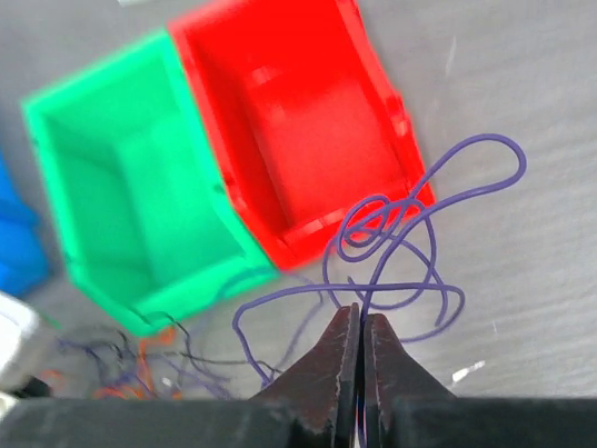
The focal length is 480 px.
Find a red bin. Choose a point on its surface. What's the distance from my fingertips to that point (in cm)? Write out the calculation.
Where the fingertips would meet: at (360, 323), depth ≈ 14.9 cm
Red bin: at (300, 105), depth ≈ 39.3 cm
Forward = object depth - fingertip depth = 39.3 - 14.9 = 24.4 cm
Right of the fingertips ≈ -5.4 cm
Down from the fingertips ≈ -15.1 cm
Distance = √(forward² + right² + down²) = √(24.4² + (-5.4)² + (-15.1)²) = 29.2 cm
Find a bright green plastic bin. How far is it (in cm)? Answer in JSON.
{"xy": [157, 239], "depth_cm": 40.1}
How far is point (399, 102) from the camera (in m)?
0.303
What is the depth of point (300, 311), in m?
0.373
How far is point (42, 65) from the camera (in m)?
0.452
